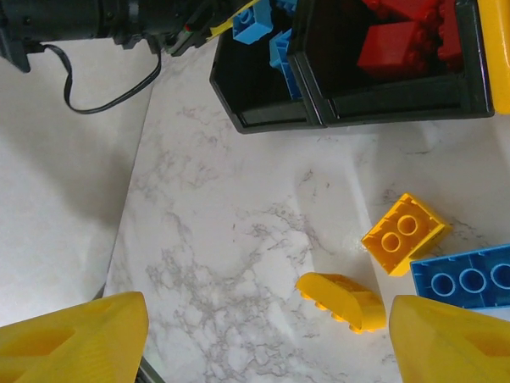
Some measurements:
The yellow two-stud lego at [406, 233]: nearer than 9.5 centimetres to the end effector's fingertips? No.
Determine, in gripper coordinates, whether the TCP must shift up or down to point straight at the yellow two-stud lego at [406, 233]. Down.
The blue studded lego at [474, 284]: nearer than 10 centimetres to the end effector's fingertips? No.
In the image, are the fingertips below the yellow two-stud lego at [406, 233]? Yes.
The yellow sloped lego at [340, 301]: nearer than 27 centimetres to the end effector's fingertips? Yes.
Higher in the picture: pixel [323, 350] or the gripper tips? The gripper tips.
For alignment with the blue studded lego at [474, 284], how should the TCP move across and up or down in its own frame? Right 11.4 centimetres, then down 5.6 centimetres.
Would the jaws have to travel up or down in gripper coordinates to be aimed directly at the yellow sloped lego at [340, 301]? Down.
